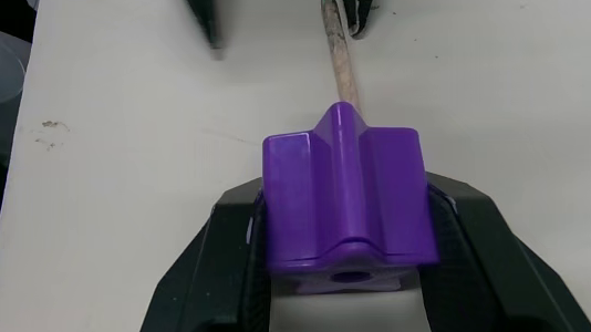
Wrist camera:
The purple block is roughly 3.0 cm across.
